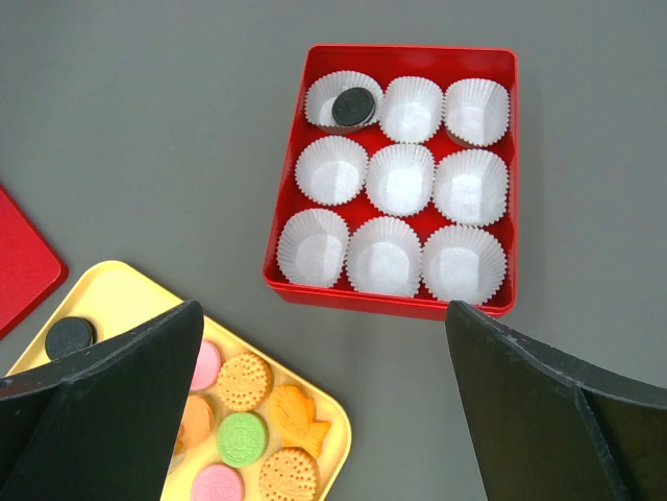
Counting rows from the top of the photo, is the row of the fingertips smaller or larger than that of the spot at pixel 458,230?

Larger.

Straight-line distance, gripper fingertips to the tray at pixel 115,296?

Approximately 13.1in.

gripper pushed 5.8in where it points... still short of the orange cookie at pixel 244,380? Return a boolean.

False

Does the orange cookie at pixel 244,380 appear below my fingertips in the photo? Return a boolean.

True.

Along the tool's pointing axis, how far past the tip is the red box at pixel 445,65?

Approximately 12.9in.

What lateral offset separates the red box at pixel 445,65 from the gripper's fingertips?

Right: 4.6in.

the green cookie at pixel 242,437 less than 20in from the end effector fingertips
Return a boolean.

True

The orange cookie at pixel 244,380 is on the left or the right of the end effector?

Left.

